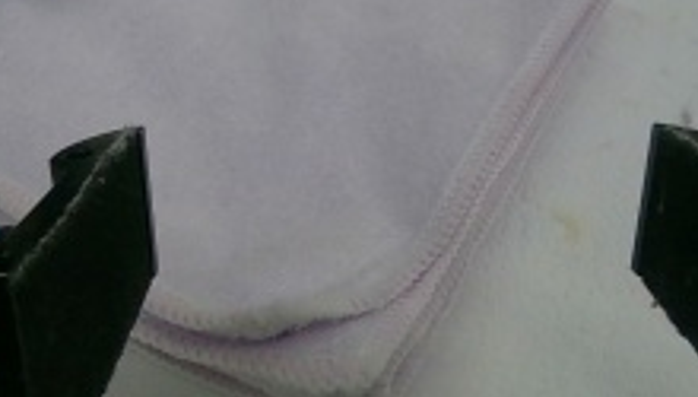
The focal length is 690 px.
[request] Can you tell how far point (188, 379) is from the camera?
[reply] That's 15.9 cm.
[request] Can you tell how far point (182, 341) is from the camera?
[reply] That's 14.9 cm.
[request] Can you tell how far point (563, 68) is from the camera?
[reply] That's 20.6 cm.
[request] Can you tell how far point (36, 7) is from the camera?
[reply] That's 20.6 cm.
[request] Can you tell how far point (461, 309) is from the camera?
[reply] That's 17.1 cm.
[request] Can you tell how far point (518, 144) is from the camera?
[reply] That's 18.9 cm.
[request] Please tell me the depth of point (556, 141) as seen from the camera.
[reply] The depth is 20.5 cm.
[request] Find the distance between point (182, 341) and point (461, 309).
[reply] Somewhere around 6.7 cm.
